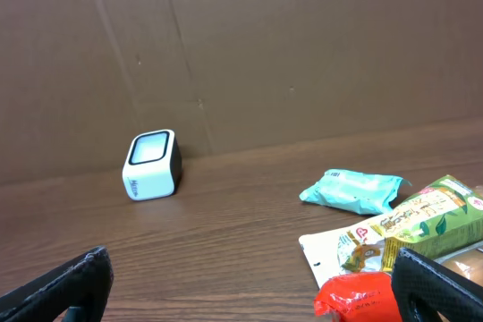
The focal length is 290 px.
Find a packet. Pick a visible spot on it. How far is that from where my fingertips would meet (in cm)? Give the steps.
Where the fingertips would meet: pixel (249, 266), depth ≈ 9.5 cm
Packet: pixel (359, 192), depth ≈ 38.8 cm
Forward = object depth − fingertip depth = 38.8 − 9.5 = 29.3 cm
Right of the fingertips ≈ 14.6 cm
Down from the fingertips ≈ 0.9 cm
Straight-line distance = √(forward² + right² + down²) = √(29.3² + 14.6² + 0.9²) = 32.7 cm
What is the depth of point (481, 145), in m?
0.47
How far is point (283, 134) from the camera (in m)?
0.62
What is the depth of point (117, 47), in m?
0.58
